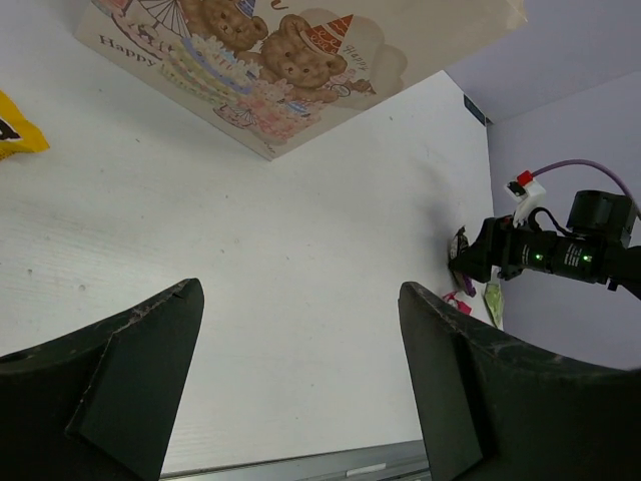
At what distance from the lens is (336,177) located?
1.674 feet

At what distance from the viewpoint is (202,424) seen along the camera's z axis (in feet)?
1.09

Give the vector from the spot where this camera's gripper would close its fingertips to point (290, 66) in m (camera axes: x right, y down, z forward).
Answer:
(-0.011, -0.150, 0.144)

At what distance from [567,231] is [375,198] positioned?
0.28 meters

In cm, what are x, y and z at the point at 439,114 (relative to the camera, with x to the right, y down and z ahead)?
(24.7, -25.3, 76.4)

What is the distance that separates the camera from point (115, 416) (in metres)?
0.09

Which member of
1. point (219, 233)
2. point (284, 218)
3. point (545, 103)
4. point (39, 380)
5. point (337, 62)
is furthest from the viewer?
point (545, 103)

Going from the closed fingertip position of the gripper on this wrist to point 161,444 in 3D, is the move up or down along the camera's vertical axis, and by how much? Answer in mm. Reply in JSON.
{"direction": "down", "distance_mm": 41}

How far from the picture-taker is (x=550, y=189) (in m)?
0.85

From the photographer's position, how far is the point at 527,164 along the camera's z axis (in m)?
0.90

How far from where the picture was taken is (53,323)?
0.887ft

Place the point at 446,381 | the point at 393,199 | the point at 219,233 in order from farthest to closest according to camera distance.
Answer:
the point at 393,199
the point at 219,233
the point at 446,381

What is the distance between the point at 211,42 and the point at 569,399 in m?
0.32

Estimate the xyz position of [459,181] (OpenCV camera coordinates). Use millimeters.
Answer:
(289, -123, 774)

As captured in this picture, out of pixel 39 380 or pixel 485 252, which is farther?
pixel 485 252

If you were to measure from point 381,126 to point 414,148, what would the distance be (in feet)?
0.30

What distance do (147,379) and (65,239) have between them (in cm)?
23.1

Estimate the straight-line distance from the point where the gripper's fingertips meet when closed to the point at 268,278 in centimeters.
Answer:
26.2

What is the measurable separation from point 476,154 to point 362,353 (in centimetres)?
58.0

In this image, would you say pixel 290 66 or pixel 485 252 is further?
pixel 485 252

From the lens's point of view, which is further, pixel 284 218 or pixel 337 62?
pixel 284 218

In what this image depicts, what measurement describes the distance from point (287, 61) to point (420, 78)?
0.10 meters

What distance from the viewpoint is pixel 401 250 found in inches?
23.09

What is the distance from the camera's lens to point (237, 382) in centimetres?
36.1

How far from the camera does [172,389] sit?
0.12 metres

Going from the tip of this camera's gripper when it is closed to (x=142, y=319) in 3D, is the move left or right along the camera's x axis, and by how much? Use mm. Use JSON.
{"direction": "left", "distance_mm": 39}

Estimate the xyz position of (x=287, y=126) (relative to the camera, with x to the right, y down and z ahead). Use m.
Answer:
(-0.023, -0.109, 0.367)
